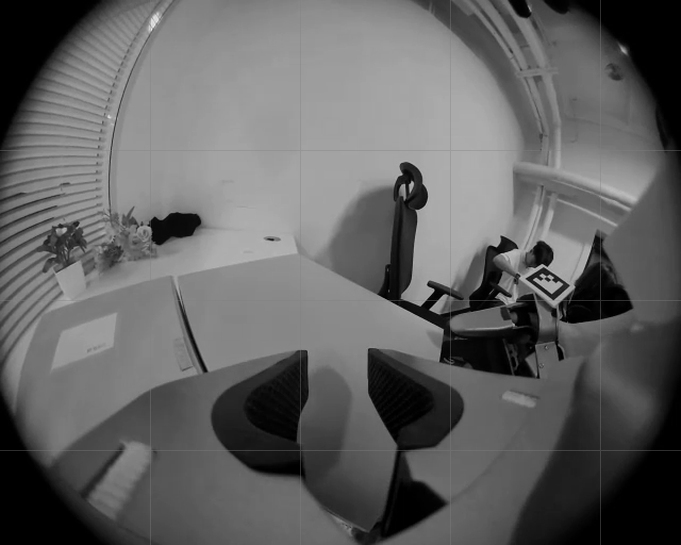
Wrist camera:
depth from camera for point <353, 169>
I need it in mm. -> 687 millimeters
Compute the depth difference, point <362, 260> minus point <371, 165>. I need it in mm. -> 222 millimeters
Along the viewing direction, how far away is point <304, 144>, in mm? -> 566 millimeters
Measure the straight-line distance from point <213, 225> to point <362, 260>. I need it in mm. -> 775 millimeters
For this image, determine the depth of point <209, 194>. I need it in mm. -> 514 millimeters
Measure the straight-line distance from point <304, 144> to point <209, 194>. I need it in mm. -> 452 millimeters
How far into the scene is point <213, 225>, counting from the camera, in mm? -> 574 millimeters
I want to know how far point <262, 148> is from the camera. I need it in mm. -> 516 millimeters
